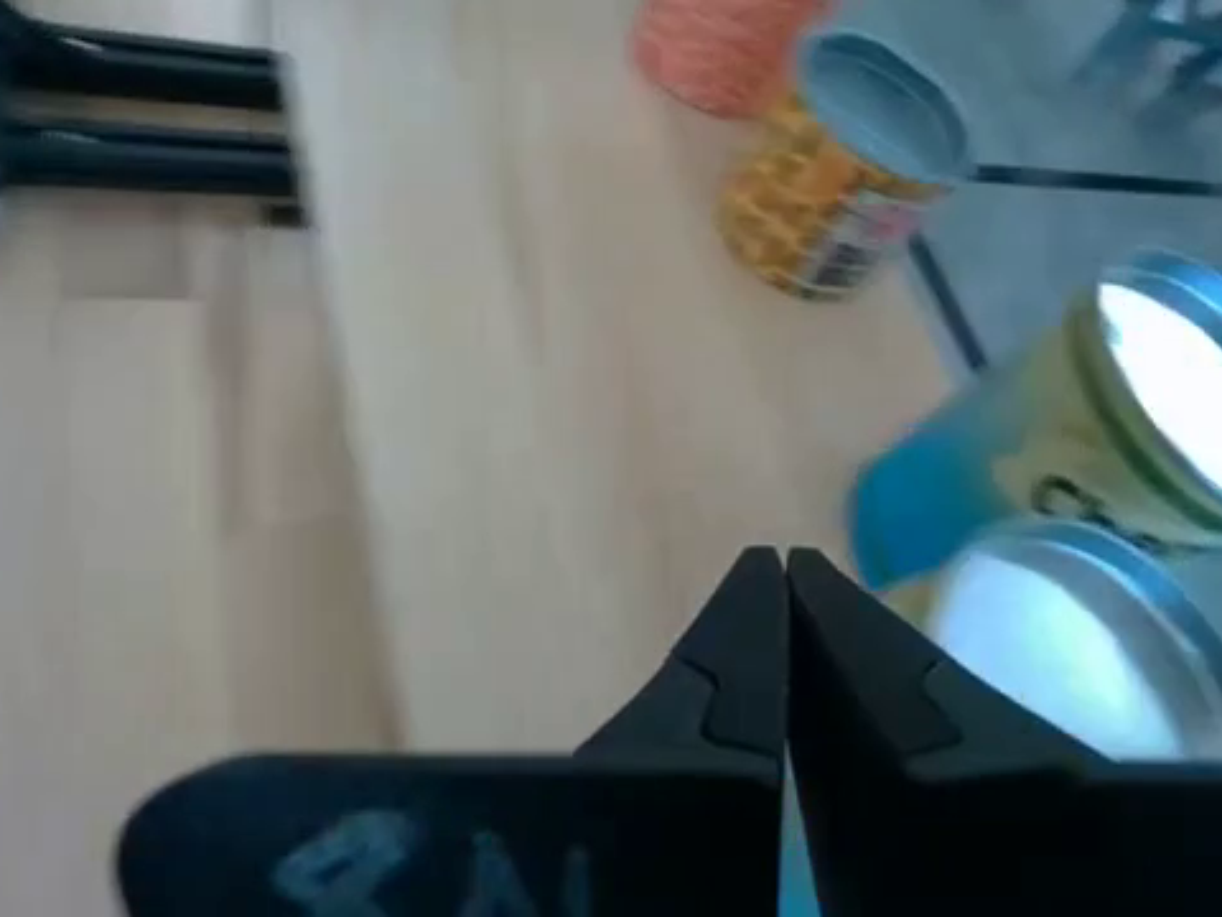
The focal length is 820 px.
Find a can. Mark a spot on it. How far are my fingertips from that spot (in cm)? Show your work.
Where the fingertips would meet: pixel (772, 590), depth ≈ 10.9 cm
Can: pixel (856, 161), depth ≈ 23.0 cm
Ahead = object depth − fingertip depth = 23.0 − 10.9 = 12.1 cm
Right of the fingertips ≈ 3.5 cm
Down from the fingertips ≈ -10.0 cm
Straight-line distance = √(ahead² + right² + down²) = √(12.1² + 3.5² + (-10.0)²) = 16.1 cm
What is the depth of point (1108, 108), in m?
2.957
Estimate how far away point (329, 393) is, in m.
0.350
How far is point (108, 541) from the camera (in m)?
0.291
